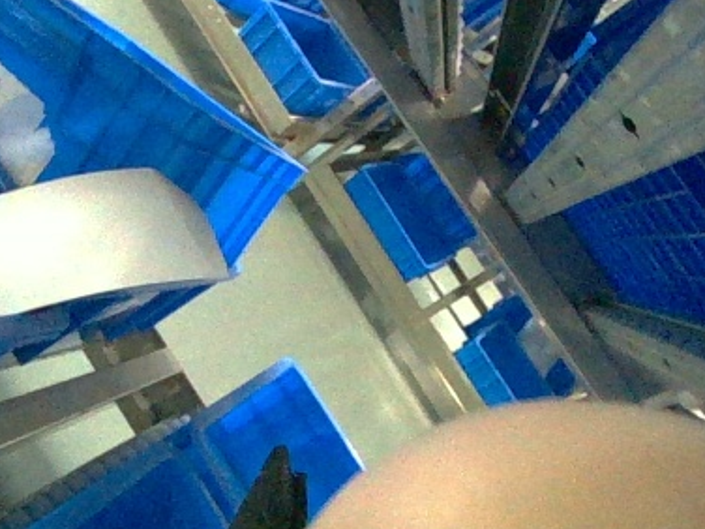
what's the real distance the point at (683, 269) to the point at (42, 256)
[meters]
approx. 0.432 m

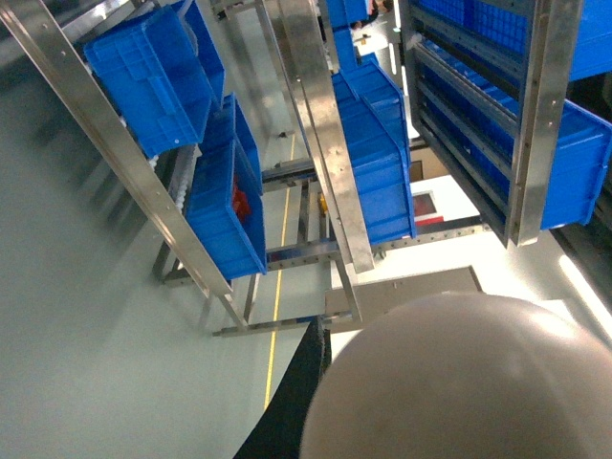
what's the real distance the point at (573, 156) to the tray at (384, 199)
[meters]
approx. 0.531 m

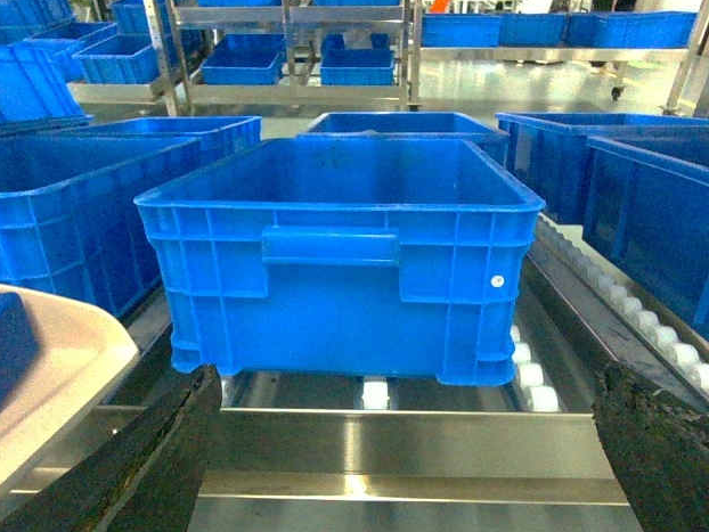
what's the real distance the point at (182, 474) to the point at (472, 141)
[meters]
approx. 0.691 m

